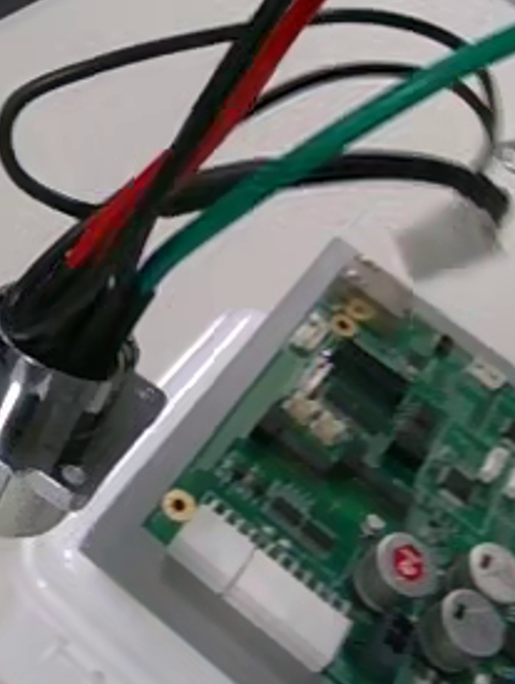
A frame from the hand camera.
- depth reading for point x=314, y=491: 0.300m.
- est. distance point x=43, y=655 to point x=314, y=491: 0.151m.
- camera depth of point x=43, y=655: 0.386m.
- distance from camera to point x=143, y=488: 0.282m.
